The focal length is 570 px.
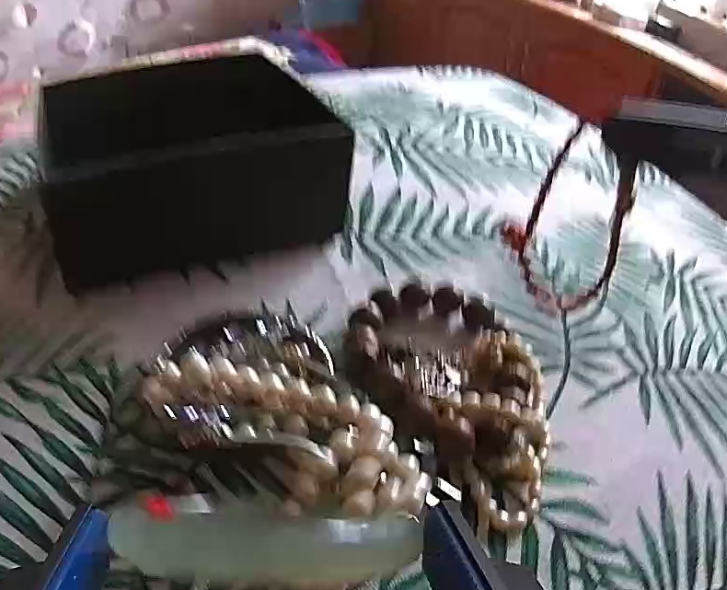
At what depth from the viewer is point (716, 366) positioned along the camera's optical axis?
0.24m

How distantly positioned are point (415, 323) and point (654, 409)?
10.8cm

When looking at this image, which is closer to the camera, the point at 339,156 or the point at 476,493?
the point at 476,493

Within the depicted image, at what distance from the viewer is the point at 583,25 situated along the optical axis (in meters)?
1.25

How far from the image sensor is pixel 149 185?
0.20 meters

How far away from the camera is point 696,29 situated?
1292 mm

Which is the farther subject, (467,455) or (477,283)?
(477,283)

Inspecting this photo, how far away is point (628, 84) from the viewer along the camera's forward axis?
1209mm

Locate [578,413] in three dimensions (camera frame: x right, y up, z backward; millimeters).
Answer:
(83, -42, -202)

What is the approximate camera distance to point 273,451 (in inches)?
6.02

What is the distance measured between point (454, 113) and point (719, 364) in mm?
260

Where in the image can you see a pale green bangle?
(270, 547)

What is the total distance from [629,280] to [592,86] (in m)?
1.23

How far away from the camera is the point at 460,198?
310 mm

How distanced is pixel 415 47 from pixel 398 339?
1.76 metres

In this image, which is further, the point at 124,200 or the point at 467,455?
the point at 124,200

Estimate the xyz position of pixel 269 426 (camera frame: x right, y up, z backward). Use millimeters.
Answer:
(-26, -37, -153)

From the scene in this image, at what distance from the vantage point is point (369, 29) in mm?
1873
